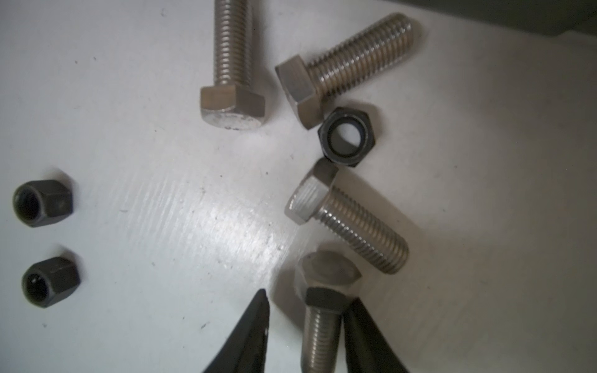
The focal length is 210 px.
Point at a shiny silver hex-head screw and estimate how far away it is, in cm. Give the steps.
Location: (318, 200)
Edges: (300, 182), (404, 262)
Apparent size = sqrt((404 - 300)^2 + (262 - 182)^2) = 131 px
Physical size: about 4.8 cm
Distance from the camera = focal length * physical size / apparent size = 210 * 4.8 / 131 = 7.7 cm
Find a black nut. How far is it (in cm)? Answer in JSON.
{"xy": [345, 153], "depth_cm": 9.0}
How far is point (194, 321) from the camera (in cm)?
10.6
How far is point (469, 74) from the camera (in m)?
0.083
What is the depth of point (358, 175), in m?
0.091
